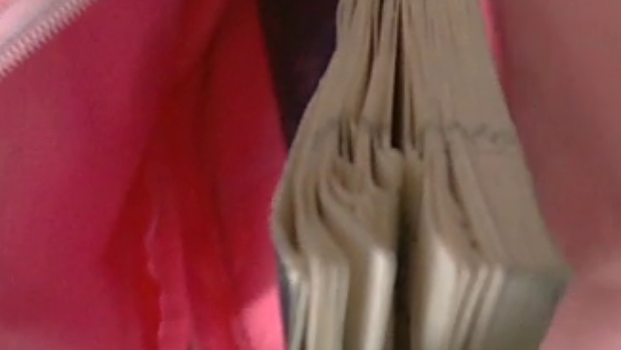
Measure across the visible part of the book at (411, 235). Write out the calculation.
True size ≈ 1.9 cm
Edge pixels: (278, 253), (542, 219)
Size in the image = sqrt((542 - 278)^2 + (253 - 219)^2) = 266 px
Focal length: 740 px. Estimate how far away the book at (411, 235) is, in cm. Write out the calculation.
Distance = focal length * true size / size in the image = 740 * 1.9 / 266 = 5.3 cm
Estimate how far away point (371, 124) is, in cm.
6.1
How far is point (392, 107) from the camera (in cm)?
6.3
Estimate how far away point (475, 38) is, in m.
0.07
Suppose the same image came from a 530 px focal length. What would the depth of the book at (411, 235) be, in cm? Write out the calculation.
Distance = focal length * true size / size in the image = 530 * 1.9 / 266 = 3.8 cm
